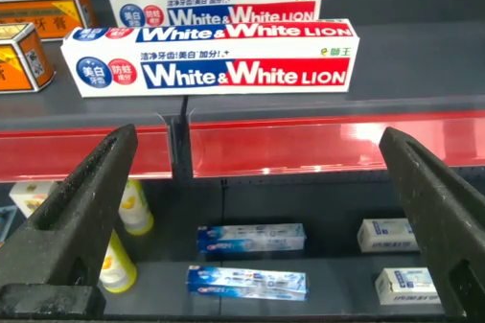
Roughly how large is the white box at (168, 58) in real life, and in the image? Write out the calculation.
True span: about 20.8 cm
Opposite edges: (65, 61), (356, 55)
Span in the image = sqrt((356 - 65)^2 + (61 - 55)^2) = 291 px
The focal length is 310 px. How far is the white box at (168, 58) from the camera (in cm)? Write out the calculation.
Depth = focal length * true span / span in the image = 310 * 20.8 / 291 = 22.2 cm
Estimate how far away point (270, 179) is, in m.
0.708
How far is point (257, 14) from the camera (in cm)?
31.5
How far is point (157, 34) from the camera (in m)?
0.223
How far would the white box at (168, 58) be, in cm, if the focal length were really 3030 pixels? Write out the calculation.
Depth = focal length * true span / span in the image = 3030 * 20.8 / 291 = 216.6 cm
